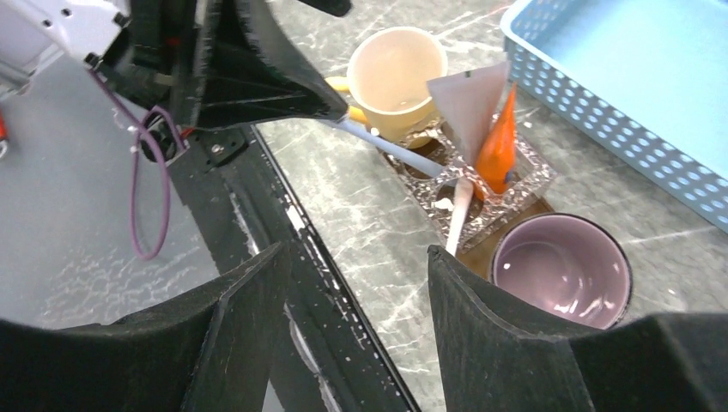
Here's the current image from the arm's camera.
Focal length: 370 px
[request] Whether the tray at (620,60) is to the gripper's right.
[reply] yes
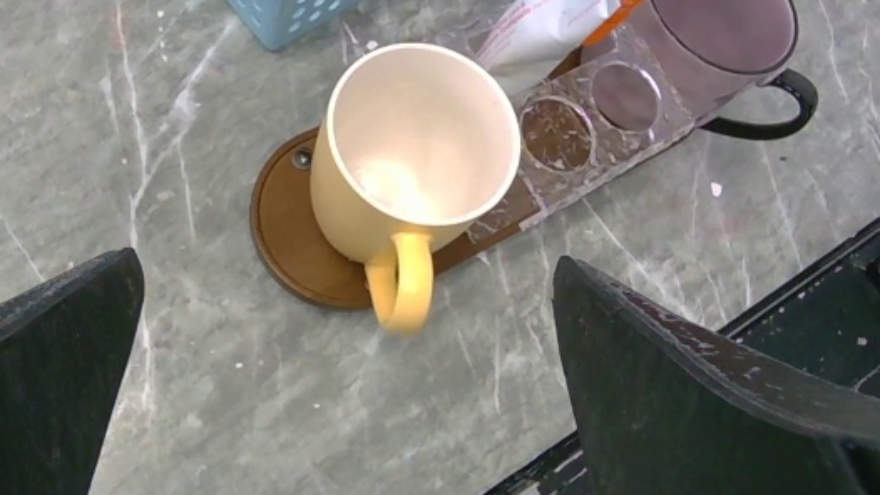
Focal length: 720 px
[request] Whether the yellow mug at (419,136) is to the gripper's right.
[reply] yes
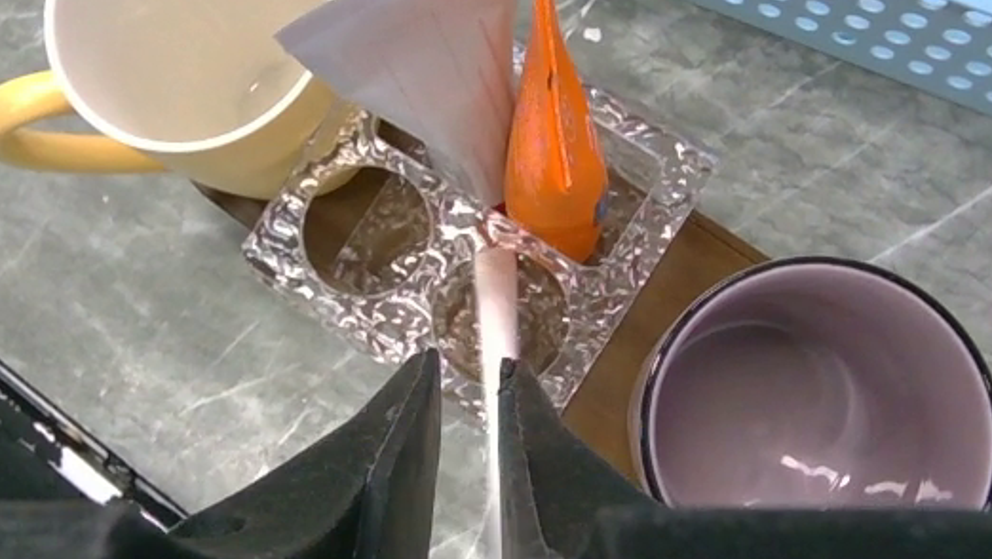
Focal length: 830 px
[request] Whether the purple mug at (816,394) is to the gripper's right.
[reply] yes
